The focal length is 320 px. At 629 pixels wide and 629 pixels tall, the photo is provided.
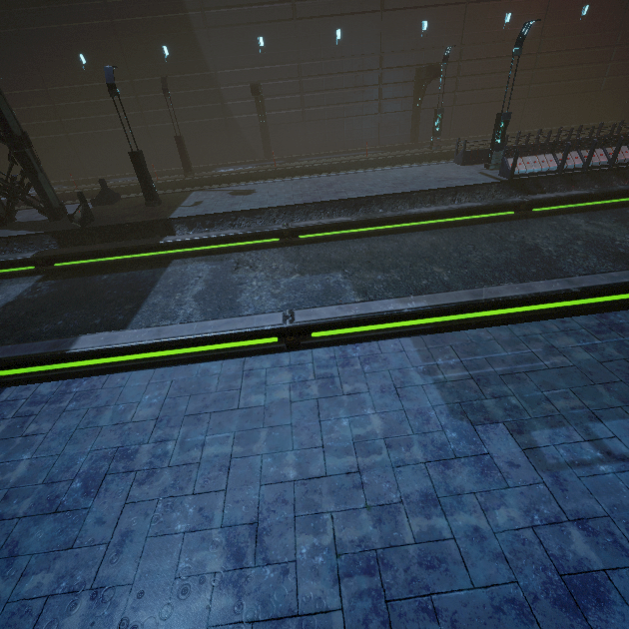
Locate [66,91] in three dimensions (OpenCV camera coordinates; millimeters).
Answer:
(-17641, -15886, 22801)

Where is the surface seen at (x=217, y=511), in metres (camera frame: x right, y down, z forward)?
(-1.14, 2.32, 3.77)

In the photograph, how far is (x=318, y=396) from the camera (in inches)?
199

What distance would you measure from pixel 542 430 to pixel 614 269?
842 centimetres

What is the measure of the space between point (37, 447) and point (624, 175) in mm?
22524

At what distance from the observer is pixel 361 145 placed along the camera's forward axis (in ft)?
87.0

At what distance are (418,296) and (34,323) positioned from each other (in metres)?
11.3

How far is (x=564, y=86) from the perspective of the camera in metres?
25.1

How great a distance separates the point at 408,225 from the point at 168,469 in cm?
1229

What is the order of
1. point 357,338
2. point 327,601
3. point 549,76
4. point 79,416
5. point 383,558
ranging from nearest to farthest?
point 327,601
point 383,558
point 79,416
point 357,338
point 549,76

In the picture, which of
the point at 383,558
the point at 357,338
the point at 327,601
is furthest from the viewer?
the point at 357,338

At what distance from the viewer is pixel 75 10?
67.5 ft

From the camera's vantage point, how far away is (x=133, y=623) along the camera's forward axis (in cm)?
302

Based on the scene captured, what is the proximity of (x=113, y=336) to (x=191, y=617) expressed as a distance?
6.24m

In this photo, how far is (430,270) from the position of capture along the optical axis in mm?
10407

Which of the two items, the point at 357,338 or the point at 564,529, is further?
the point at 357,338

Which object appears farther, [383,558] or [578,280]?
[578,280]

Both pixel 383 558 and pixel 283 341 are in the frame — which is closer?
pixel 383 558

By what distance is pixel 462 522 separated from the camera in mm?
3446

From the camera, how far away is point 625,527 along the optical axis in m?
3.27

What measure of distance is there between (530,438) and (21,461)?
7010 millimetres

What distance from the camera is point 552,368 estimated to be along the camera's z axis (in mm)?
5098

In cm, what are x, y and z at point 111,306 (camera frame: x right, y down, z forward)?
(-652, -28, 1031)
